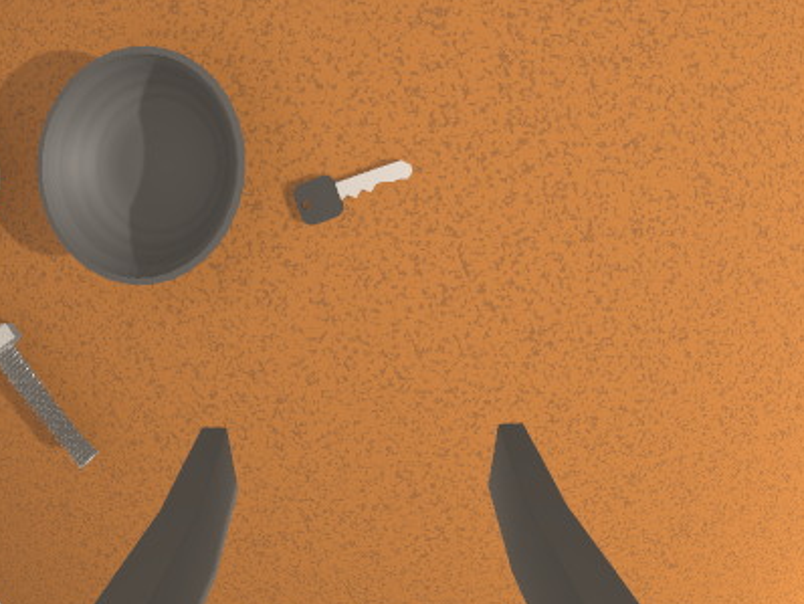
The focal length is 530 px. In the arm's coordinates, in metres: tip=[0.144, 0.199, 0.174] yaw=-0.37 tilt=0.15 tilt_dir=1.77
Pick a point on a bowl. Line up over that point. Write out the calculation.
Bowl: at (142, 164)
Spot straight below the gripper: (382, 314)
Gap right in the picture ≈ -0.107 m
Gap up in the picture ≈ 0.071 m
Picture right, in the arm's axes = (cos(yaw), sin(yaw)) = (cos(-0.37), sin(-0.37)) = (0.932, -0.362)
Picture up, in the arm's axes = (-sin(yaw), cos(yaw)) = (0.362, 0.932)
Move = gap right * picture right + gap up * picture up = -0.107 * (0.932, -0.362) + 0.071 * (0.362, 0.932) = (-0.074, 0.105) m
New position = tip + move = (0.144, 0.199) + (-0.074, 0.105) = (0.070, 0.304) m
Distance to move = sqrt((-0.074)^2 + 0.105^2) = 0.128 m
Already lined up (within 0.02 m)? 0.128 >= 0.02, so no
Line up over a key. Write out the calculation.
Key: at (334, 194)
Spot straight below the gripper: (382, 314)
Gap right in the picture ≈ -0.020 m
Gap up in the picture ≈ 0.054 m
Picture right, in the arm's axes = (cos(yaw), sin(yaw)) = (cos(-0.37), sin(-0.37)) = (0.932, -0.362)
Picture up, in the arm's axes = (-sin(yaw), cos(yaw)) = (0.362, 0.932)
Move = gap right * picture right + gap up * picture up = -0.020 * (0.932, -0.362) + 0.054 * (0.362, 0.932) = (0.001, 0.058) m
New position = tip + move = (0.144, 0.199) + (0.001, 0.058) = (0.145, 0.257) m
Distance to move = sqrt(0.001^2 + 0.058^2) = 0.058 m
Already lined up (within 0.02 m)? 0.058 >= 0.02, so no
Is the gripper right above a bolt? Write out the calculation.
Bolt: at (31, 388)
Spot straight below the gripper: (382, 314)
Gap right in the picture ≈ -0.186 m
Gap up in the picture ≈ -0.039 m
Picture right, in the arm's axes = (cos(yaw), sin(yaw)) = (cos(-0.37), sin(-0.37)) = (0.932, -0.362)
Picture up, in the arm's axes = (-sin(yaw), cos(yaw)) = (0.362, 0.932)
Move = gap right * picture right + gap up * picture up = -0.186 * (0.932, -0.362) + (-0.039) * (0.362, 0.932) = (-0.187, 0.031) m
New position = tip + move = (0.144, 0.199) + (-0.187, 0.031) = (-0.043, 0.230) m
Distance to move = sqrt((-0.187)^2 + 0.031^2) = 0.190 m
Lined up (within 0.02 m)? 0.190 >= 0.02, so no
